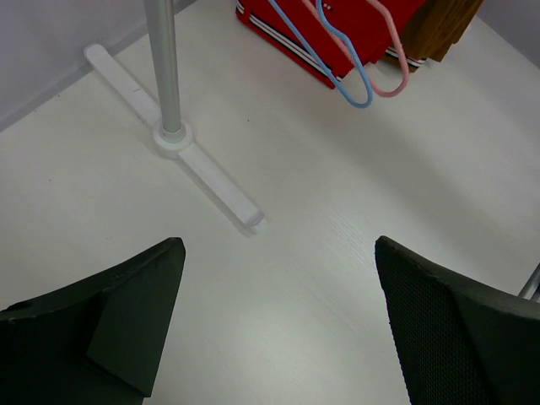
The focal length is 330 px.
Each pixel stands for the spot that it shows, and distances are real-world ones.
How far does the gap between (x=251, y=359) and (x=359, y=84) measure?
456 mm

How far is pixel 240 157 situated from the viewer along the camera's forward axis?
0.494 m

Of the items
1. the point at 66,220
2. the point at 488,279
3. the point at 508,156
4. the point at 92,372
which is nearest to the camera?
the point at 92,372

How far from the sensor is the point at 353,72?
558mm

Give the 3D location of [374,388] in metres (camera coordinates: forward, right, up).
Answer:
(0.437, 0.134, -0.248)

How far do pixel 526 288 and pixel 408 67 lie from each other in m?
0.398

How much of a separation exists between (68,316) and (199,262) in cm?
38.5

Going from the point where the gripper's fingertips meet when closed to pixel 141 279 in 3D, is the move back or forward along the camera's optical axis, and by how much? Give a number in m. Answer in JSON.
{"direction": "back", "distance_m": 0.043}

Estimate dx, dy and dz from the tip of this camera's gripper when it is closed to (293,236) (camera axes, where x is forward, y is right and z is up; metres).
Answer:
(0.325, 0.026, -0.029)

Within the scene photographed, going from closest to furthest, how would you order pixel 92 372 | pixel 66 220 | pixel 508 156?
pixel 92 372 < pixel 66 220 < pixel 508 156

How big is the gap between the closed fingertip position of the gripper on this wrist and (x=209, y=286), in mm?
320

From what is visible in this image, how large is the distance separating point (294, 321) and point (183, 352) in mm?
148

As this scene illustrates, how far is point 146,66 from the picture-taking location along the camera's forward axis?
1.677ft

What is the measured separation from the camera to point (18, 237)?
0.426 m

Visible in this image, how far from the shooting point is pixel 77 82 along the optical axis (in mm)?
489

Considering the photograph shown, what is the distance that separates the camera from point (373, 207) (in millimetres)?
501

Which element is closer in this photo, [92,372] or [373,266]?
[92,372]

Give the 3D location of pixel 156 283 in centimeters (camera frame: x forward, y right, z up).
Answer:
(11.8, -4.2, -2.9)

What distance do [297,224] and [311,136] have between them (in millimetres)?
143

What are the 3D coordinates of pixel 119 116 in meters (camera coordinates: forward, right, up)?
(0.485, -0.230, 0.129)

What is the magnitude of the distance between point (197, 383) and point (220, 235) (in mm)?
189

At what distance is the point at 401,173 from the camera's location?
52.2cm

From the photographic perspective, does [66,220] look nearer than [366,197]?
Yes

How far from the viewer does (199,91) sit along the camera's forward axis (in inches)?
20.16

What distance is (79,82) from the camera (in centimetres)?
49.0

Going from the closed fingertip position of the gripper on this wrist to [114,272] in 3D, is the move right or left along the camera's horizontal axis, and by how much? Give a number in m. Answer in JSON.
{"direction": "left", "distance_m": 0.051}

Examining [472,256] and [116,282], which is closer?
[116,282]
